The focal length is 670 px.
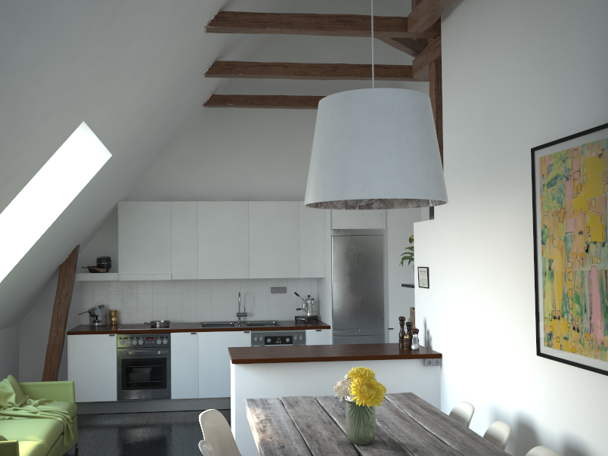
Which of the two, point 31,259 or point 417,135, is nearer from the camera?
point 417,135

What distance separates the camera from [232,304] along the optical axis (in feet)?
26.9

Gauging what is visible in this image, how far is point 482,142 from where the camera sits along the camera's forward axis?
4636 mm

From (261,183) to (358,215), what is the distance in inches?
53.8

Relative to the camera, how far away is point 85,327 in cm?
757

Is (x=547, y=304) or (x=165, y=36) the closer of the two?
(x=547, y=304)

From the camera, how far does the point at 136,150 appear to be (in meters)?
6.42

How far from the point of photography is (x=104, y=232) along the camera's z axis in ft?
26.3

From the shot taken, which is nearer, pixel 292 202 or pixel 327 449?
pixel 327 449

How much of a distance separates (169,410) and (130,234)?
6.67 feet

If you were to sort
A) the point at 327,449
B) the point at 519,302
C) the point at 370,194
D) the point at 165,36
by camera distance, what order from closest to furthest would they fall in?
the point at 370,194, the point at 327,449, the point at 519,302, the point at 165,36

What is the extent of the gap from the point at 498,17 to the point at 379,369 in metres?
2.74

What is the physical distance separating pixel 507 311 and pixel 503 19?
185 cm

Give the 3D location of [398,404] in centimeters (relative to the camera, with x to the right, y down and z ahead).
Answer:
(59, 109, 416)

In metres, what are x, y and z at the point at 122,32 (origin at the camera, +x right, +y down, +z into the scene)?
(-1.01, -1.08, 3.69)

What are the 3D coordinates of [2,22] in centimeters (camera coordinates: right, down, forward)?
(-113, -77, 247)

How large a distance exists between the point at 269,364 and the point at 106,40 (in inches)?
109

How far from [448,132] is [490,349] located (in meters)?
1.72

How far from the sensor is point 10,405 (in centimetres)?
542

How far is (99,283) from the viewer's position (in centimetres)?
797

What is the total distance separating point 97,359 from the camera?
23.7 feet

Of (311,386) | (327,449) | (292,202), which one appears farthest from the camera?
(292,202)

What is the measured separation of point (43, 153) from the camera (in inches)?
158
